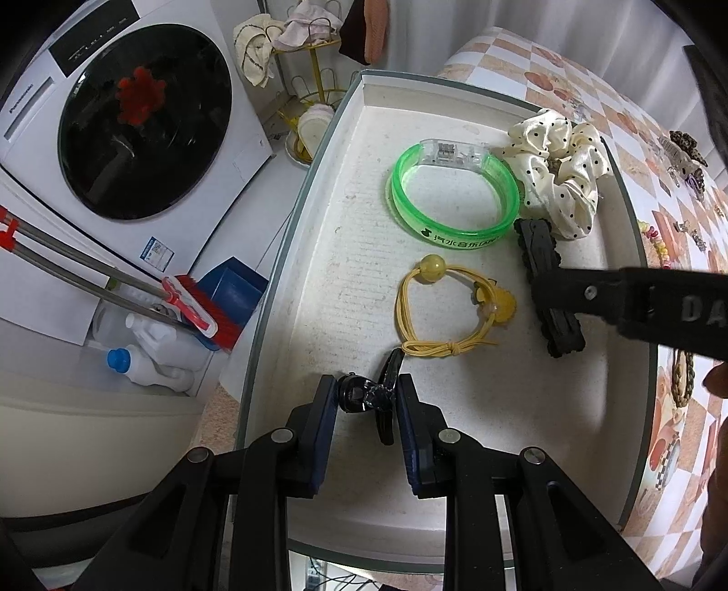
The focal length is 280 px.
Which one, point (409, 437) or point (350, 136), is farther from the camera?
point (350, 136)

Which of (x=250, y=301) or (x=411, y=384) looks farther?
(x=250, y=301)

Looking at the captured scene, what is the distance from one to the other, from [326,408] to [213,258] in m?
0.88

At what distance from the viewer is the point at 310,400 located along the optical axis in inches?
5.17

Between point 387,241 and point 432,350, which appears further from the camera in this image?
point 387,241

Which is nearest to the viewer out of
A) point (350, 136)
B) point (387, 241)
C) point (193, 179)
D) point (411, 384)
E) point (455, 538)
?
point (455, 538)

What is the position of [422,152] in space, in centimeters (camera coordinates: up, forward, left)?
(9.9, 15.3, -3.5)

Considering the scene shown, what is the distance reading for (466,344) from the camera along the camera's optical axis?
0.12m

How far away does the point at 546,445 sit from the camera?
0.12m

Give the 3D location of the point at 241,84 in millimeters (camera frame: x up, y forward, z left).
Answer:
(646, 546, 359)

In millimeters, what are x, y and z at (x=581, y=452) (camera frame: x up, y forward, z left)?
(-84, 114, -127)

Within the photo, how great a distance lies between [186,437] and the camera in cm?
59.5

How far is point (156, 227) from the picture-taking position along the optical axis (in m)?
0.56

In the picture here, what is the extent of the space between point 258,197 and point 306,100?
20.25 inches

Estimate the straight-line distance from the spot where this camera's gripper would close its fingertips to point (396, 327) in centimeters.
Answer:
3.1

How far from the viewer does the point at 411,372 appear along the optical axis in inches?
5.15

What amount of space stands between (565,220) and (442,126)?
0.12 meters

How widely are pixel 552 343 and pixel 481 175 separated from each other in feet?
0.37

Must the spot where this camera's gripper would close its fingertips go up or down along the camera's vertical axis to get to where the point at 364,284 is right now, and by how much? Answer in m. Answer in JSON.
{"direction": "up", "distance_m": 0.048}

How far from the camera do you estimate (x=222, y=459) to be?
2.75 inches

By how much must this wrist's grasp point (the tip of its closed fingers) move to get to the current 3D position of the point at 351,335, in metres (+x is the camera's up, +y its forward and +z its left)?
(0.022, 0.008, 0.007)

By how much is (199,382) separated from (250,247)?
44.2cm

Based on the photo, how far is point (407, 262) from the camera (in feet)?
0.48

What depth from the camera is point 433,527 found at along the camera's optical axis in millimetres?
111

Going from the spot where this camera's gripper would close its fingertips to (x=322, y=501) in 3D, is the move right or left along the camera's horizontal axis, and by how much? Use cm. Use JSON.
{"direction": "left", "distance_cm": 2.2}

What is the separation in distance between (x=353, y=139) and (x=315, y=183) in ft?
0.24

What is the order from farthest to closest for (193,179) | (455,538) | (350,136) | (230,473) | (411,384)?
(193,179) → (350,136) → (411,384) → (230,473) → (455,538)
